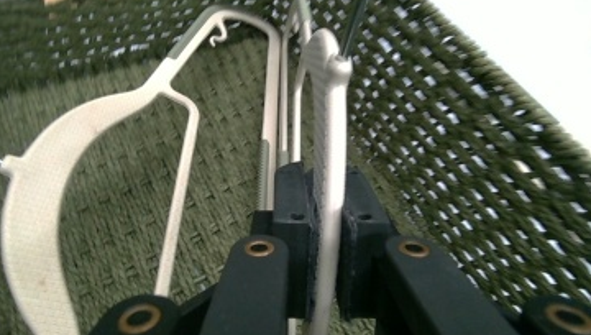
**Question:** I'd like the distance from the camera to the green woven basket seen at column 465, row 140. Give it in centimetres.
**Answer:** 19.6 centimetres

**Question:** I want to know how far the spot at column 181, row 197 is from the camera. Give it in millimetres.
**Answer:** 224 millimetres

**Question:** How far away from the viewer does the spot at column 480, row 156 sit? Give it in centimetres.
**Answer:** 19.2 centimetres

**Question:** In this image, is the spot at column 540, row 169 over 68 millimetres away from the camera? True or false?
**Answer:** true

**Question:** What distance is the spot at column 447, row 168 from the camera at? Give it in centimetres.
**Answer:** 21.4 centimetres

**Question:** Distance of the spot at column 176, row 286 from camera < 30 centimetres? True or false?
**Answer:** true

